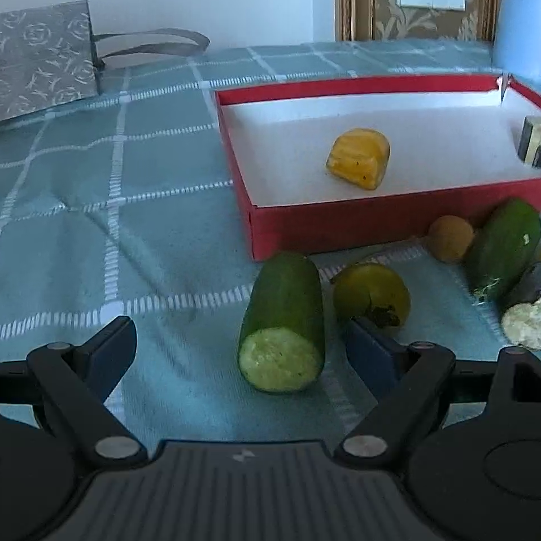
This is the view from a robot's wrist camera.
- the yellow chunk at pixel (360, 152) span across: 3.9 centimetres
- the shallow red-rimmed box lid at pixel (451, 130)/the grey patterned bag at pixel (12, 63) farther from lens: the grey patterned bag
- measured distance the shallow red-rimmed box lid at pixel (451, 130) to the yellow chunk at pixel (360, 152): 14.2 centimetres
